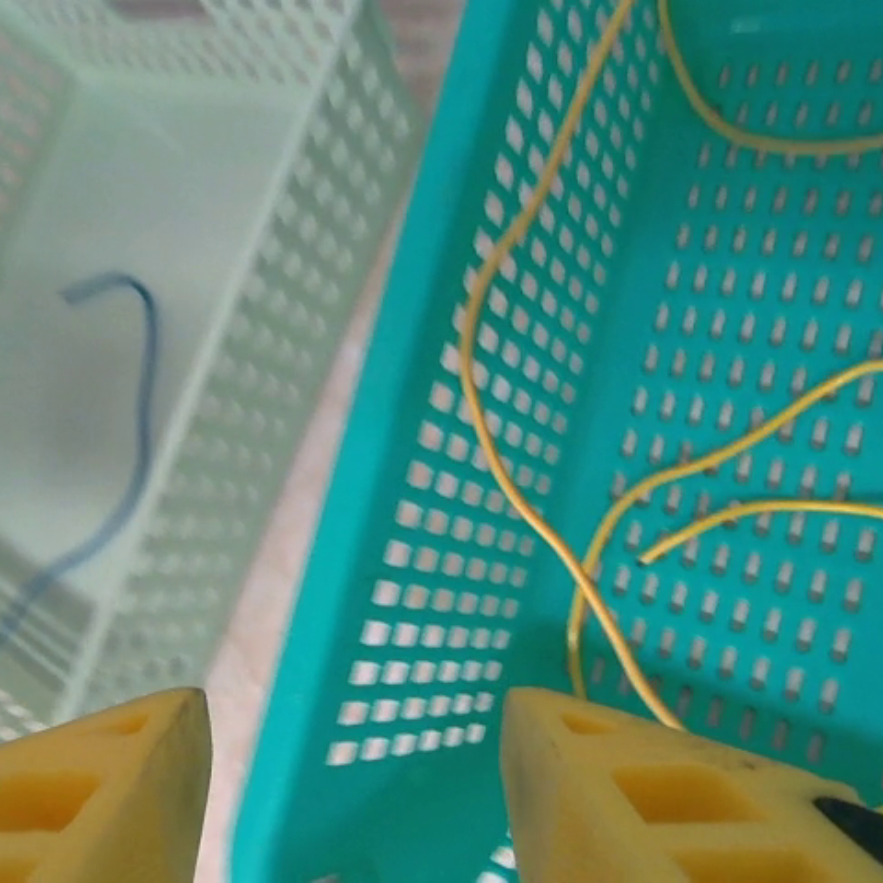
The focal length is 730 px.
Is a leftward sweep from the image centre the one that risks meeting the light green basket at x=217, y=151?
(A) no (B) yes
(B)
Suppose another picture is butted against this photo's left edge. Is the light green basket at x=217, y=151 nearer that shared border than the opposite edge?
(A) no (B) yes
(B)
